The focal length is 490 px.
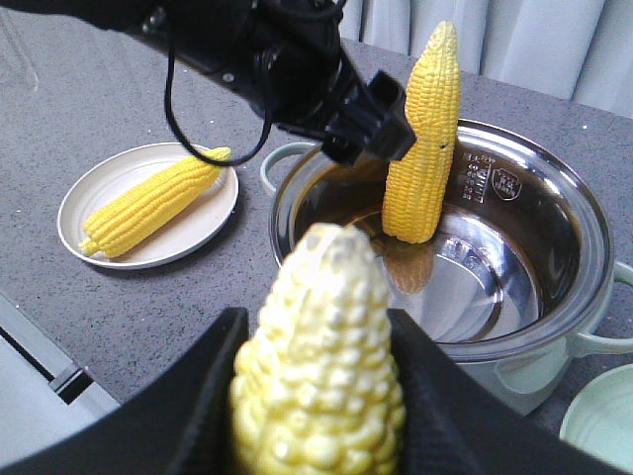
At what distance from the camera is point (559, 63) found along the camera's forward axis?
2.077ft

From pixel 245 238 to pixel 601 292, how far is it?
1.088 ft

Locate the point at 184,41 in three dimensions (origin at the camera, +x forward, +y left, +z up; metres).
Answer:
(0.215, 0.057, 0.079)

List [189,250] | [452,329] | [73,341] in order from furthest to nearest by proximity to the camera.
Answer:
1. [189,250]
2. [73,341]
3. [452,329]

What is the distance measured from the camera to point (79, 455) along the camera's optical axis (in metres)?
0.06

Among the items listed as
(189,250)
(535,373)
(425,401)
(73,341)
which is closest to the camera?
(425,401)

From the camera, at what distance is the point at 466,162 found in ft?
1.35

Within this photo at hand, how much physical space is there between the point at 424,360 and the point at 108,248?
45.4 centimetres

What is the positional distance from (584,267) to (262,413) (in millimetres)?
280

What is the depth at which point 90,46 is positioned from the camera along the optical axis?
875 millimetres

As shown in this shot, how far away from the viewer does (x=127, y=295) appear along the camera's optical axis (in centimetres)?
47.4

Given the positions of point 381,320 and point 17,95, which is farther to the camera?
point 17,95

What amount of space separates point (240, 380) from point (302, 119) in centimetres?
19.4

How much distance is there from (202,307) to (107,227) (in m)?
0.13

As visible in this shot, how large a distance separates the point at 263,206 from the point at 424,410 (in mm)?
478

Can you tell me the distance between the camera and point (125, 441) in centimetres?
6.4

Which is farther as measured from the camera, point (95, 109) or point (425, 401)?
point (95, 109)

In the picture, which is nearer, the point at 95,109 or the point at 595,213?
the point at 595,213

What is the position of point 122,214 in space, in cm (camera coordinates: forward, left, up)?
(49.2, 19.3, 0.8)

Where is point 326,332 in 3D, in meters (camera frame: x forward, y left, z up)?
(0.086, -0.002, -0.020)

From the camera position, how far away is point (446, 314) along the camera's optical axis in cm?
41.2

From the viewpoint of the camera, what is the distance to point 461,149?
407mm

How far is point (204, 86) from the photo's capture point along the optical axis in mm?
748
